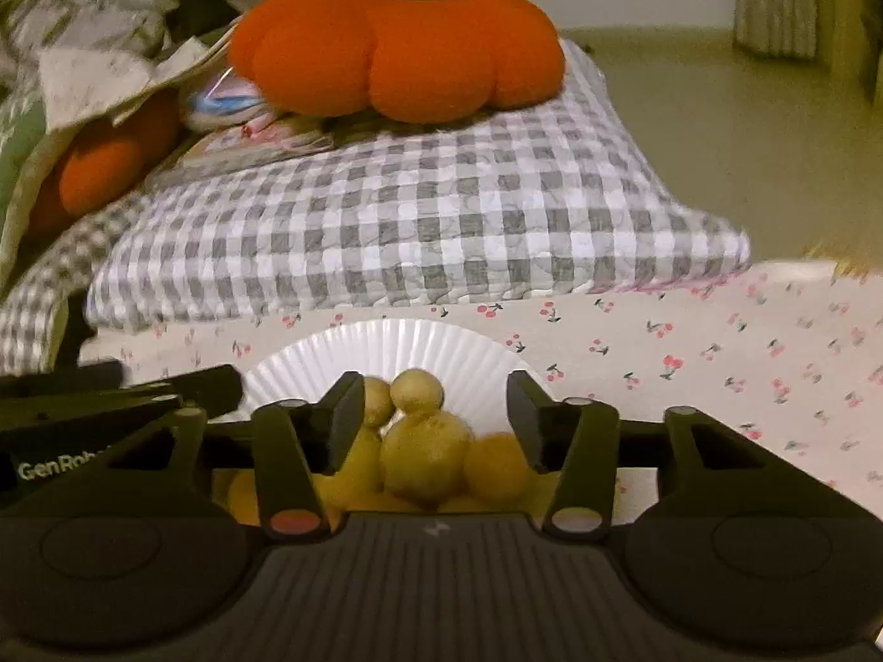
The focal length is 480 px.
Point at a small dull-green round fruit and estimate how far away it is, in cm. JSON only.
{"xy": [415, 392], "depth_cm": 24.8}
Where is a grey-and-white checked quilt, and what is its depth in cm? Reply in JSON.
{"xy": [536, 201], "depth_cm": 33.8}
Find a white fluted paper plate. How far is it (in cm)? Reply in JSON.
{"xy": [472, 366], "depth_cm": 26.2}
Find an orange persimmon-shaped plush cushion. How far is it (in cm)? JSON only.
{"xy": [433, 45], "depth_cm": 38.8}
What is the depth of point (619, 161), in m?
0.363
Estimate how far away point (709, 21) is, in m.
1.727
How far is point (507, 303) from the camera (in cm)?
33.5
